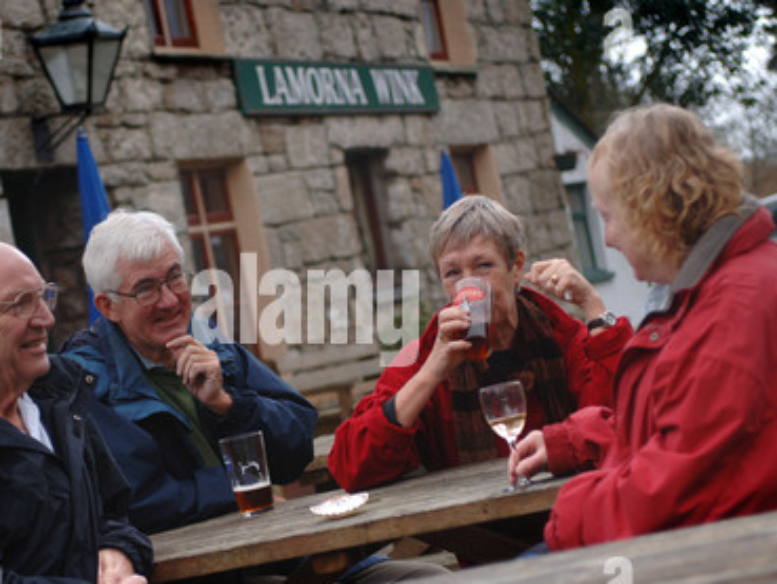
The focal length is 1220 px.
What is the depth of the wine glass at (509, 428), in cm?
280.1
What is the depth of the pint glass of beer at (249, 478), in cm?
307.8
